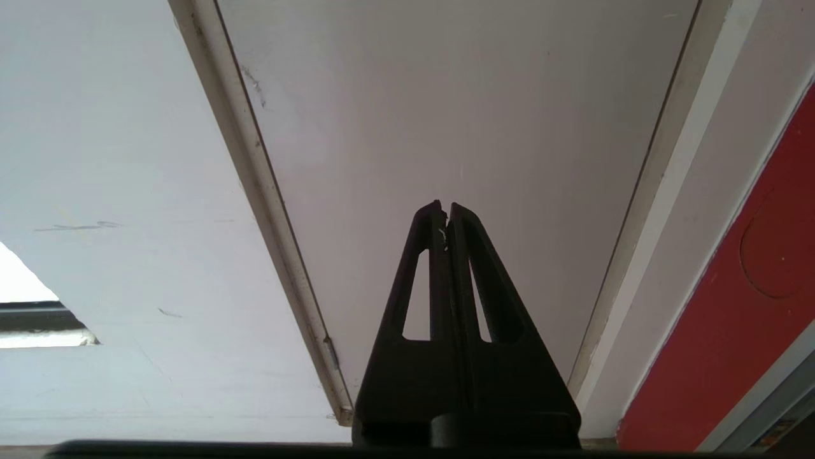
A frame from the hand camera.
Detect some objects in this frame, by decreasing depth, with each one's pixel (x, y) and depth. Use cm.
red panel: [756, 294]; 52.4 cm
white door: [537, 118]; 51.2 cm

